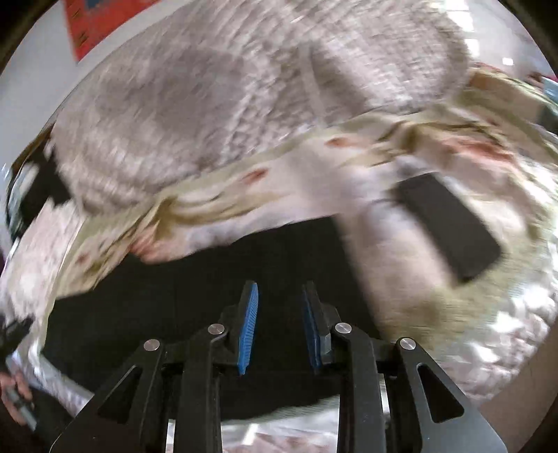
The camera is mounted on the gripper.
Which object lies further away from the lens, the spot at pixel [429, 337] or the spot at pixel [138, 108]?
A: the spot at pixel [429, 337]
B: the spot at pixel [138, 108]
B
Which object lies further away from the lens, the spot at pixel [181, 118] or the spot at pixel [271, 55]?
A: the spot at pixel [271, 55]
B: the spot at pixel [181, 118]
B
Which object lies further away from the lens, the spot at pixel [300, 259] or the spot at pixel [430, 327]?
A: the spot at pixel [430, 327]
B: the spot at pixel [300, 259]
B
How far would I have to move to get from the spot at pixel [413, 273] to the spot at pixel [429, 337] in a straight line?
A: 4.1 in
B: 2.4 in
B
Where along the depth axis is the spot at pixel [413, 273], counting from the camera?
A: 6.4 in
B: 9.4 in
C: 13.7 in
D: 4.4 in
A
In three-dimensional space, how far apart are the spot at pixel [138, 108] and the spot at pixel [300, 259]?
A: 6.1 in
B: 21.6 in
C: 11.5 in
B
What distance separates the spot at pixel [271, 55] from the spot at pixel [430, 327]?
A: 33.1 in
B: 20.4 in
B
